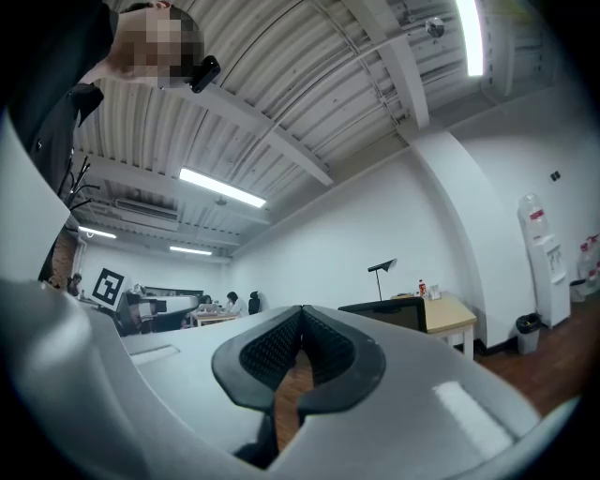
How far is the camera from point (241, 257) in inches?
172.04

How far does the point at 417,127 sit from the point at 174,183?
3.94 m

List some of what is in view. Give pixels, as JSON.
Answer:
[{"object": "table", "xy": [455, 312]}]

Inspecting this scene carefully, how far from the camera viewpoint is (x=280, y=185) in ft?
8.71

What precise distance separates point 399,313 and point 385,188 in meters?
1.76

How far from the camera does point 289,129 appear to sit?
1.64 metres

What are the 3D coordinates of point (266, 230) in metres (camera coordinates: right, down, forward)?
(-0.916, -0.140, 3.476)

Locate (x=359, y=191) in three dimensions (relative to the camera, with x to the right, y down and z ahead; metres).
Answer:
(0.878, -0.688, 2.072)

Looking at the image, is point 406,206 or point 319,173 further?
point 319,173

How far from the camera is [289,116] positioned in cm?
149.6

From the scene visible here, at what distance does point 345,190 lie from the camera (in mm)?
2248

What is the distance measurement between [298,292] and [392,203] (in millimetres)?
2165

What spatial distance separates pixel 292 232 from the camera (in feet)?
9.67

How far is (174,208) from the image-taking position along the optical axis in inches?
104.27

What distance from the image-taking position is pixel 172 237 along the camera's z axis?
12.830 feet

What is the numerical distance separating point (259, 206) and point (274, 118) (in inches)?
49.96

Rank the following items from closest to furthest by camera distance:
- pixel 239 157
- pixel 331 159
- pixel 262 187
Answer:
pixel 239 157, pixel 331 159, pixel 262 187

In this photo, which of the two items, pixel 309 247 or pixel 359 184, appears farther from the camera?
pixel 309 247
